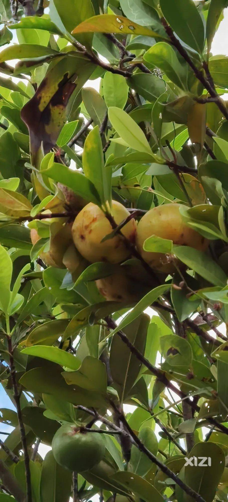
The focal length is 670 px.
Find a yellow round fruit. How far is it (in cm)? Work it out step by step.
Location: (166, 230)
Opposite edges: (163, 271), (168, 203)
Size in pixels = √((168 - 163)² + (271 - 203)²) = 68 px
Actual size ≈ 5.3 cm
Depth = focal length × actual size / size in pixels = 670 × 5.3 / 68 = 52.2 cm
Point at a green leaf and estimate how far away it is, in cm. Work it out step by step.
Location: (113, 26)
Opposite edges: (77, 26), (166, 37)
Size in pixels = √((166 - 77)² + (37 - 26)²) = 90 px
Actual size ≈ 7.2 cm
Depth = focal length × actual size / size in pixels = 670 × 7.2 / 90 = 53.6 cm
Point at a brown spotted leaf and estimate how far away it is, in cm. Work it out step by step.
Location: (54, 102)
Opposite edges: (32, 162), (78, 54)
Size in pixels = √((78 - 32)² + (162 - 54)²) = 117 px
Actual size ≈ 10.2 cm
Depth = focal length × actual size / size in pixels = 670 × 10.2 / 117 = 58.4 cm
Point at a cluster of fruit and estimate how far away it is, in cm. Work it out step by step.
Location: (115, 247)
Opposite edges: (32, 243), (207, 241)
Size in pixels = √((207 - 32)² + (243 - 241)²) = 175 px
Actual size ≈ 13.6 cm
Depth = focal length × actual size / size in pixels = 670 × 13.6 / 175 = 52.1 cm
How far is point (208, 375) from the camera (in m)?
0.648
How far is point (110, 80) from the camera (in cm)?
69.5
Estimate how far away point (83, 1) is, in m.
0.562
